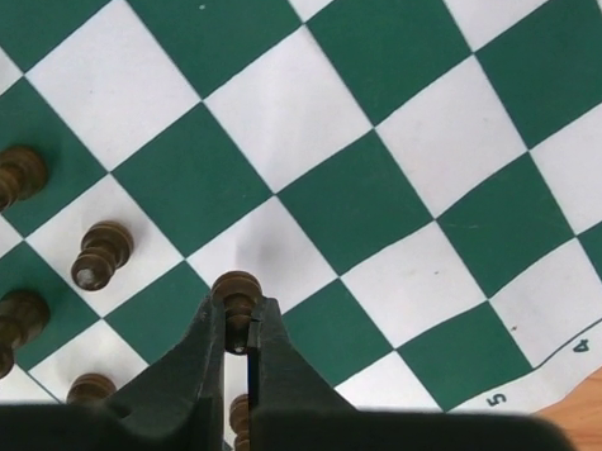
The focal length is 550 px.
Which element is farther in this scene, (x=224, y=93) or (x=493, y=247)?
(x=493, y=247)

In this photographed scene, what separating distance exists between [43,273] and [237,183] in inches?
2.85

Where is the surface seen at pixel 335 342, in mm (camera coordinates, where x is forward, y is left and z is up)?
(198, -12, -42)

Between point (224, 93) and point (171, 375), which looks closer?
point (171, 375)

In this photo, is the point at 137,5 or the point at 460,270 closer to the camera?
the point at 137,5

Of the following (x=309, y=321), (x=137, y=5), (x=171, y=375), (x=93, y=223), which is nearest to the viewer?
(x=171, y=375)

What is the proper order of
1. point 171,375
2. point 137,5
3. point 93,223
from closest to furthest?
point 171,375 < point 137,5 < point 93,223

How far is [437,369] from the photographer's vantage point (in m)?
0.206

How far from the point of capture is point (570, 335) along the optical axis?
0.679 feet

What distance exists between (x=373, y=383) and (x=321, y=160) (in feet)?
0.290

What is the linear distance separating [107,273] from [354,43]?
9.9 centimetres

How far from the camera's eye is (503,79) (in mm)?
172

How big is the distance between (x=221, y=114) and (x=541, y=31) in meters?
0.099

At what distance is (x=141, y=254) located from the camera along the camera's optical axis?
0.587 feet

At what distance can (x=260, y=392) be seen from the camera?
0.271ft

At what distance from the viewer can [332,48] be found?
0.535ft

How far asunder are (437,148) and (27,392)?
16.8cm

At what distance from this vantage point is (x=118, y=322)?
0.187m

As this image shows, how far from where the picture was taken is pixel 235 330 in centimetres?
12.0

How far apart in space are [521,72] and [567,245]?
0.063 meters

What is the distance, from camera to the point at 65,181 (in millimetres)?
168

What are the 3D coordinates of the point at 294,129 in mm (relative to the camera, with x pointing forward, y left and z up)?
(170, 2, 29)

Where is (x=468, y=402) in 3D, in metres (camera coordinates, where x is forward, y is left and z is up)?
(0.212, -0.064, -0.068)
